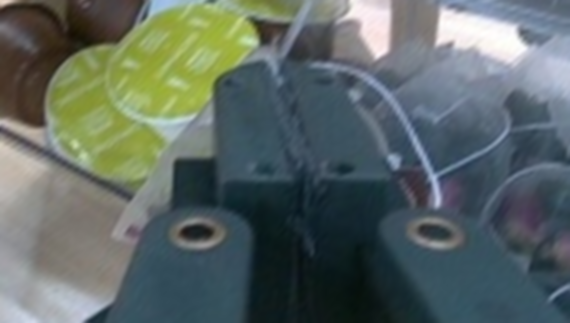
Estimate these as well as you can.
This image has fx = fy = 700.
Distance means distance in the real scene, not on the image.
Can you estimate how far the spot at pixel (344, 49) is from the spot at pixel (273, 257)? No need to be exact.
17 centimetres.
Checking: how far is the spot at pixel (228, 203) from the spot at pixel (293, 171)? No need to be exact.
1 centimetre.
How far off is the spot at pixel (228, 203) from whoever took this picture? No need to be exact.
8 centimetres.
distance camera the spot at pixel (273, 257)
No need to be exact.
8 centimetres.
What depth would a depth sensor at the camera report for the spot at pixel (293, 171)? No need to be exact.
8 centimetres.
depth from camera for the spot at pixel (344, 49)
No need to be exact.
24 centimetres.
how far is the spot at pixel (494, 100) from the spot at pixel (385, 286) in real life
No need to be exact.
16 centimetres.
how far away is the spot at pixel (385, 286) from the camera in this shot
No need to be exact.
7 centimetres.
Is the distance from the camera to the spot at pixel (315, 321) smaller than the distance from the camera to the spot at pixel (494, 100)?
Yes.
